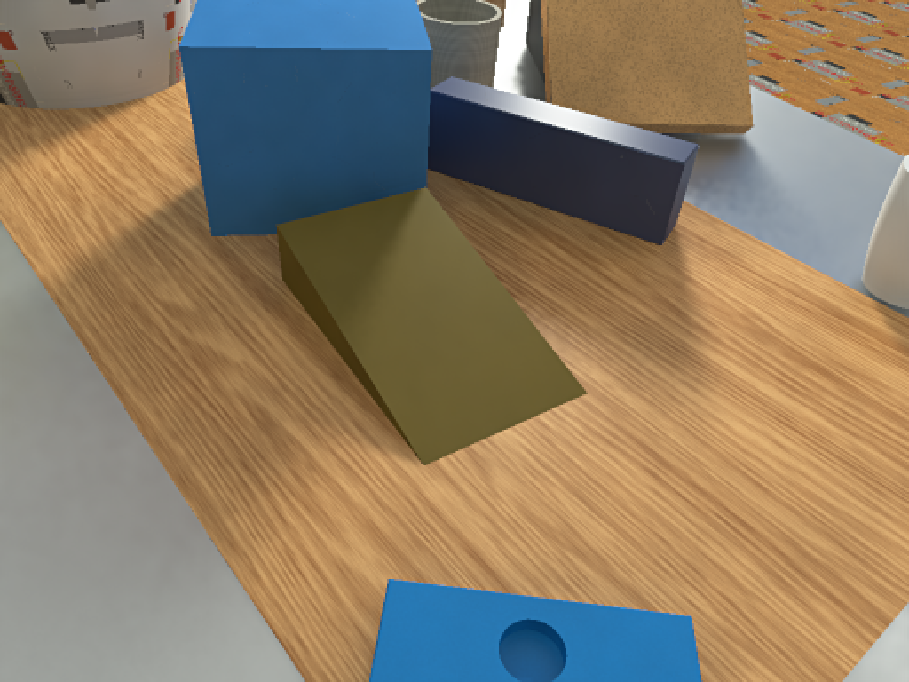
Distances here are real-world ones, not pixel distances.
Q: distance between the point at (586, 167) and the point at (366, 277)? about 13 centimetres
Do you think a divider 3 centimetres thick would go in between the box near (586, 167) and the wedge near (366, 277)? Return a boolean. true
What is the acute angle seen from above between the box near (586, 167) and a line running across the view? about 30 degrees
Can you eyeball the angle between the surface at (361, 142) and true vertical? about 0 degrees
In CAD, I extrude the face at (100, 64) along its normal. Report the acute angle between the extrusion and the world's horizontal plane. about 13 degrees
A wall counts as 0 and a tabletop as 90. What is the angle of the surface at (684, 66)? about 48 degrees
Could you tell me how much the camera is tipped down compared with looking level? about 40 degrees
